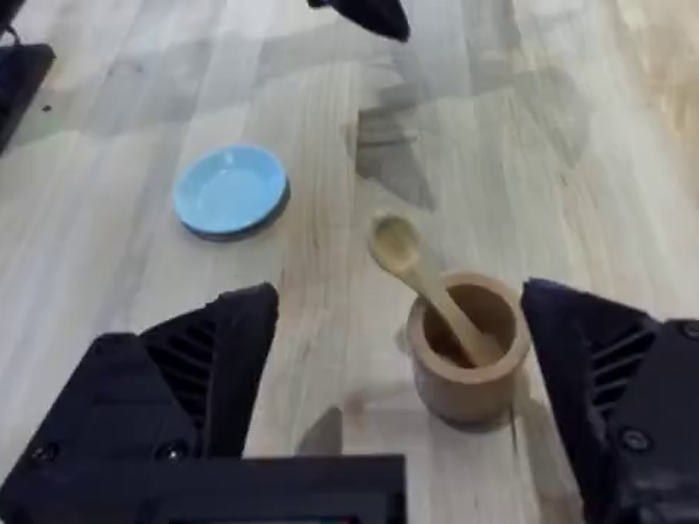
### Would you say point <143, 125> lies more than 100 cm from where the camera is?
nope

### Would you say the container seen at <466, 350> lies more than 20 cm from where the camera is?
yep

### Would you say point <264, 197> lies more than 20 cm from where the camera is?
yep

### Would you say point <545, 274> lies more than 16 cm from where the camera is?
yep

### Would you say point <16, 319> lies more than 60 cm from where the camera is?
nope

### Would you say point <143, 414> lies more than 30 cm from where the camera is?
nope

